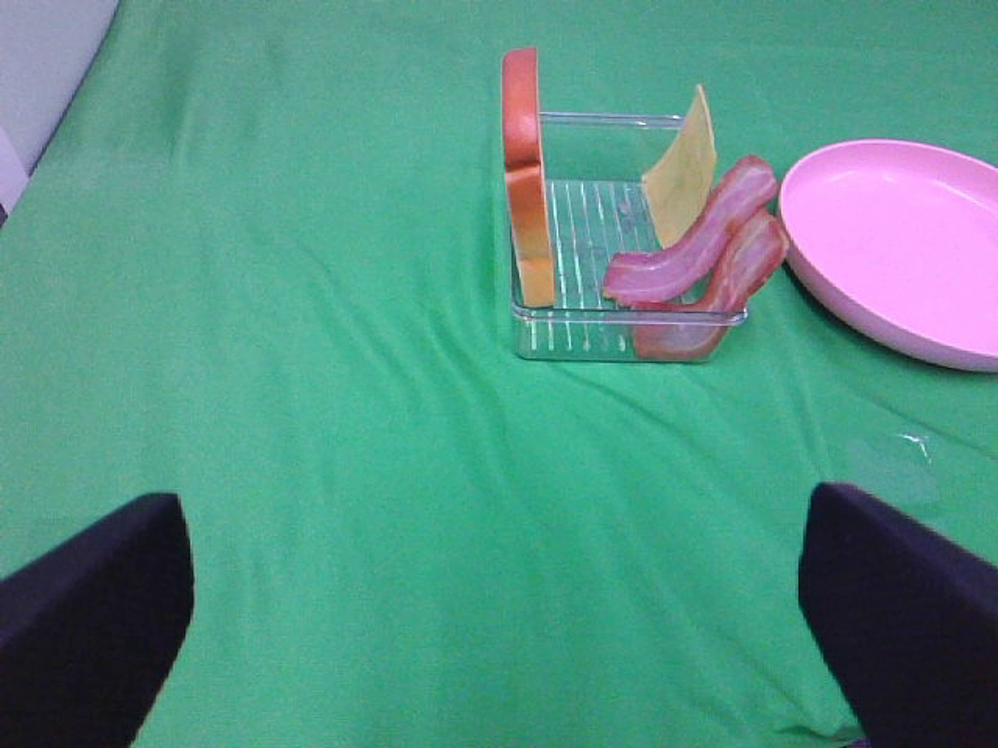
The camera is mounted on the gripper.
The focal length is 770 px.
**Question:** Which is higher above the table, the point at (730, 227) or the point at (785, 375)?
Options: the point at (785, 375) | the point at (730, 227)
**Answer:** the point at (730, 227)

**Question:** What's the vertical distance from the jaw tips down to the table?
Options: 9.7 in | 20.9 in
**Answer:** 9.7 in

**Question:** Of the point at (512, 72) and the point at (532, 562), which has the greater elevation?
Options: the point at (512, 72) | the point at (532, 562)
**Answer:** the point at (512, 72)

